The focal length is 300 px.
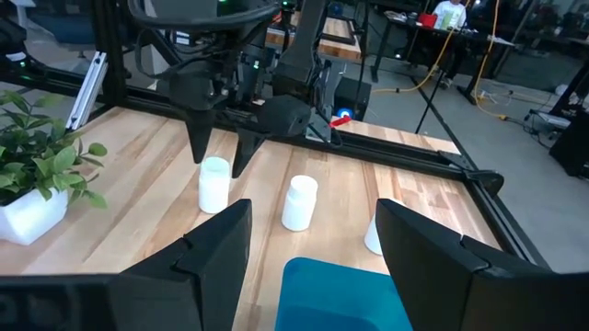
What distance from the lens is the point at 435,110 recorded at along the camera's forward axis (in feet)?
11.783

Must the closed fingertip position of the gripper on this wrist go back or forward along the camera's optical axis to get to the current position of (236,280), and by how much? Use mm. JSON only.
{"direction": "back", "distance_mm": 24}

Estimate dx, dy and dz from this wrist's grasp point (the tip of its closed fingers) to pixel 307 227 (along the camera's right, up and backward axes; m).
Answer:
(0.011, -0.072, -0.315)

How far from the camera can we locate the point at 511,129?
3.563 m

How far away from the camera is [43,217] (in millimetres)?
325

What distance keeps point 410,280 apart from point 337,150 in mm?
525

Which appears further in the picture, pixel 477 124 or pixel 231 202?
pixel 477 124

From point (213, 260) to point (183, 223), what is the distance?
35.3 cm

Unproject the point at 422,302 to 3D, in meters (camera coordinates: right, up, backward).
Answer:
(0.034, -0.036, -0.077)

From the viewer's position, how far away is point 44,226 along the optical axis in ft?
1.095

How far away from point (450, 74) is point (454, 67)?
110mm

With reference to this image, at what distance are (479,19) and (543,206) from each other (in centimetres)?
269.0

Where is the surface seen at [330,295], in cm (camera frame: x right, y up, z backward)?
(4.0, -13.8, -31.2)

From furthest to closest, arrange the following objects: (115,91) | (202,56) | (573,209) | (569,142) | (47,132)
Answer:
(569,142) > (573,209) > (115,91) > (47,132) > (202,56)

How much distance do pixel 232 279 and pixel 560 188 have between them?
334.0 centimetres

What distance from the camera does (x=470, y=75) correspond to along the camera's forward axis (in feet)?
15.552

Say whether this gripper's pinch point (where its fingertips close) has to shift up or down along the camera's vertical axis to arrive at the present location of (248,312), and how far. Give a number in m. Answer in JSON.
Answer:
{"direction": "down", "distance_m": 0.135}

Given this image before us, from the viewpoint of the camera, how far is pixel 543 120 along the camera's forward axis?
3.633 metres

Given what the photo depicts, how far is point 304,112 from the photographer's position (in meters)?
0.336

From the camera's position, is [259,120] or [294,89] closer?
[259,120]

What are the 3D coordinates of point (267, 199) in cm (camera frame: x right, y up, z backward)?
(-3.9, -5.5, -45.8)

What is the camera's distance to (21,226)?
0.996ft

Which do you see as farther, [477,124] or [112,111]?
[477,124]

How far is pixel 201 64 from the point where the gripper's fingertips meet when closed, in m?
0.243

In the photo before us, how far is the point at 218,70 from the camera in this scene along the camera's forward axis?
0.953 feet

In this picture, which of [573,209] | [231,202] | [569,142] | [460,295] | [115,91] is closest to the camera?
[460,295]

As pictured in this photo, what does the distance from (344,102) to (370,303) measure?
1835 millimetres
